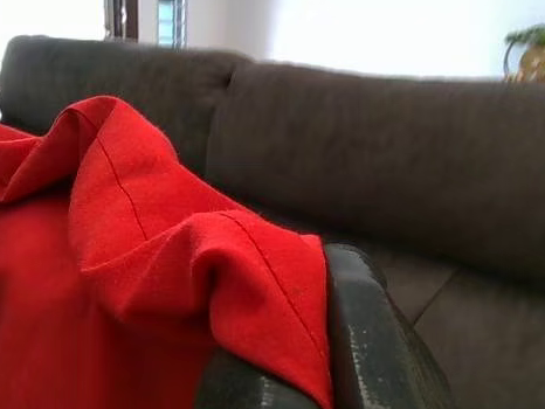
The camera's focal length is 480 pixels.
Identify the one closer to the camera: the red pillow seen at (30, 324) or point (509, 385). the red pillow seen at (30, 324)
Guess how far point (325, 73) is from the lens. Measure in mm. approximately 684 millimeters
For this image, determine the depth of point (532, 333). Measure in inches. approximately 19 inches
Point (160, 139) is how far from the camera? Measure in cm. approximately 13 centimeters
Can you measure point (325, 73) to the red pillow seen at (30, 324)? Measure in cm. approximately 63 centimeters
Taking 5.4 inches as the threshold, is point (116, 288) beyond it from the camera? no
